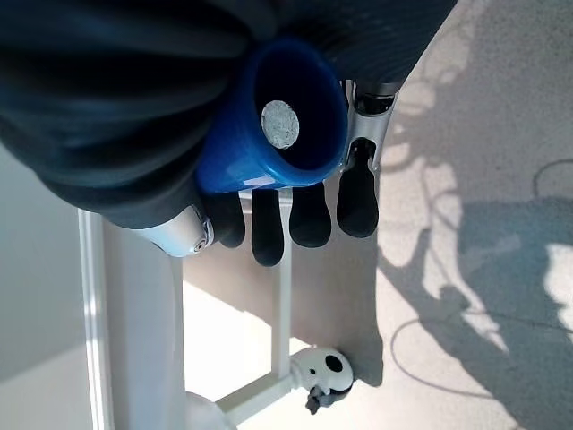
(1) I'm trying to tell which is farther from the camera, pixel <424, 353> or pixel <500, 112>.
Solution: Pixel <424, 353>.
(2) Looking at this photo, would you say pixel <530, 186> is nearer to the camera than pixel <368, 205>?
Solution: No.
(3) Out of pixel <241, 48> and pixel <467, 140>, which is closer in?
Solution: Pixel <241, 48>.
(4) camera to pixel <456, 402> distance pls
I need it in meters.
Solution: 0.479m.
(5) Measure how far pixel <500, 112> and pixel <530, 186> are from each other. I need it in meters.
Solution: 0.117m.
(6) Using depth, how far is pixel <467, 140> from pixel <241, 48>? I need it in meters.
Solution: 0.507m.
